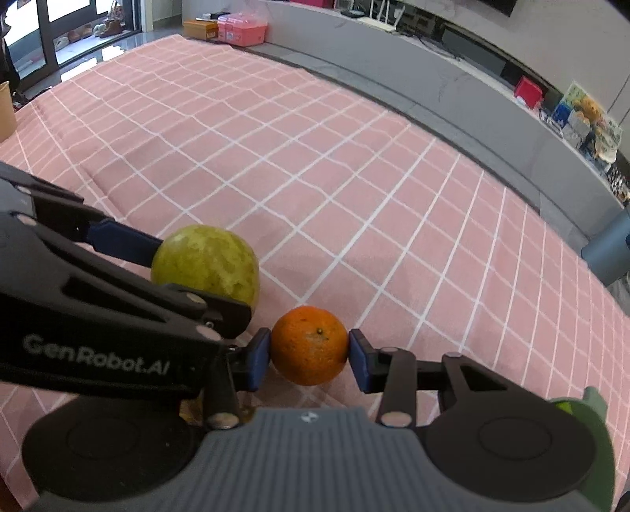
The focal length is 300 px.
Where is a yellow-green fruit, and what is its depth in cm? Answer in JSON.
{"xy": [206, 258], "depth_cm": 13.3}
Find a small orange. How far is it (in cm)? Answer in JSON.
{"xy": [309, 338], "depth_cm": 12.6}
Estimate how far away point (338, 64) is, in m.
1.37
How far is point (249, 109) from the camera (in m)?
0.31
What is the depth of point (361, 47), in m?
1.22
